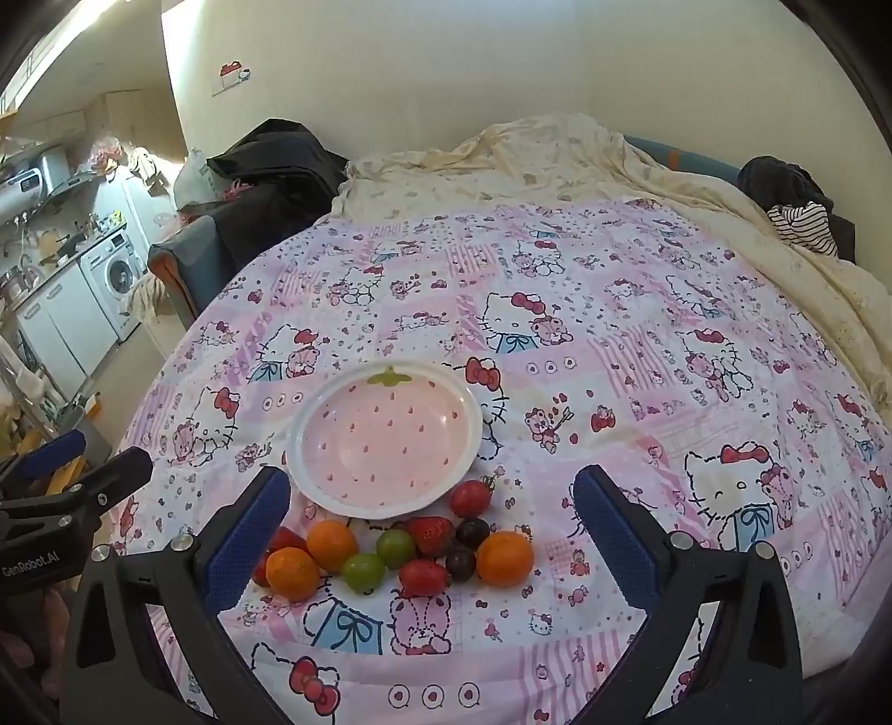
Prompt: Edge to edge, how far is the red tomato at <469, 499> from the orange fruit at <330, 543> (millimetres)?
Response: Roughly 80 mm

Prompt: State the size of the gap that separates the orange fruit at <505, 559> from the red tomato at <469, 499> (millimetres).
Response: Roughly 28 mm

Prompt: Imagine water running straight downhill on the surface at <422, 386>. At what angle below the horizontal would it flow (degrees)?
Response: Roughly 28°

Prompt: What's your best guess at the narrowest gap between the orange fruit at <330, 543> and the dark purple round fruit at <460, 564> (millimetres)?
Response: Roughly 71 mm

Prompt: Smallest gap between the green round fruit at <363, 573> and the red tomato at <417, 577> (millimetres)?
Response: Roughly 15 mm

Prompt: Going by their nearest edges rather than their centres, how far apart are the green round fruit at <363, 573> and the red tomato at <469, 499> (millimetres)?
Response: Roughly 70 mm

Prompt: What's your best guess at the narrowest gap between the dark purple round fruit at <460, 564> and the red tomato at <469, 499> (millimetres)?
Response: Roughly 32 mm

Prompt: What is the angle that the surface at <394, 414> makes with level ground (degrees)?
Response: Roughly 3°

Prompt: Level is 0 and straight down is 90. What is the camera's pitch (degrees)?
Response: Roughly 41°

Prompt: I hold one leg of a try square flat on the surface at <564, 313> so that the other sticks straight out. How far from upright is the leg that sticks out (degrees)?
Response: Roughly 0°

